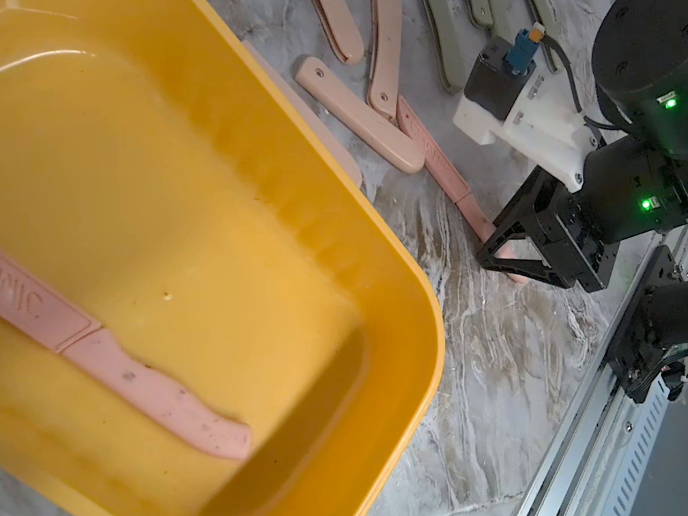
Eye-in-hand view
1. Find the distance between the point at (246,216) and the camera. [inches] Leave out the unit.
10.8
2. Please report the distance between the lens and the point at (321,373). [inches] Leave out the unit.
10.7
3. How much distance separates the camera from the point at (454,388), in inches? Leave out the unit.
12.5
